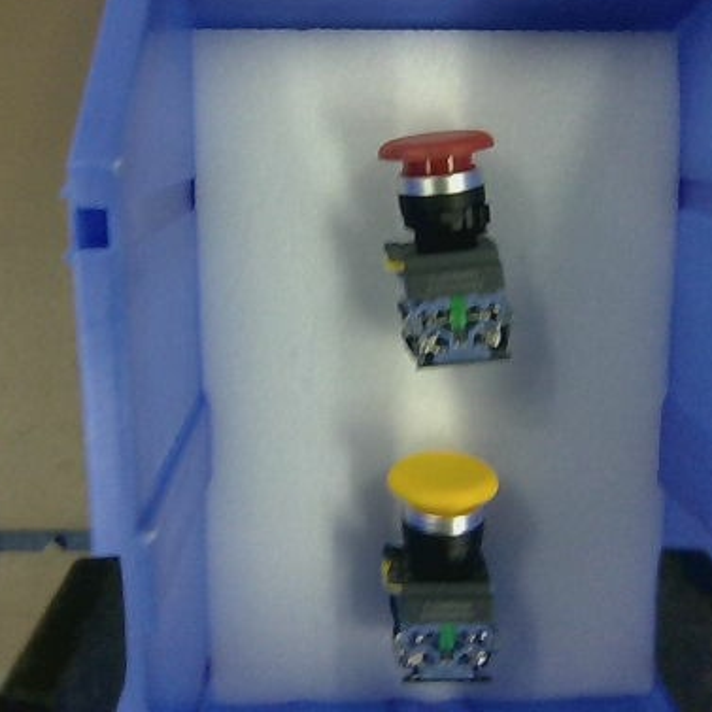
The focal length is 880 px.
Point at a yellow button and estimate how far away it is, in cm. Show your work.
Position in the image: (444, 484)
Opposite edges: (388, 484), (497, 484)
Apparent size = 497 - 388 = 109 px
True size ≈ 3.9 cm
Depth = focal length · true size / apparent size = 880 · 3.9 / 109 = 31.5 cm
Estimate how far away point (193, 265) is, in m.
0.31
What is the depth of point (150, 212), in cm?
24.6
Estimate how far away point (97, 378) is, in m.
0.22
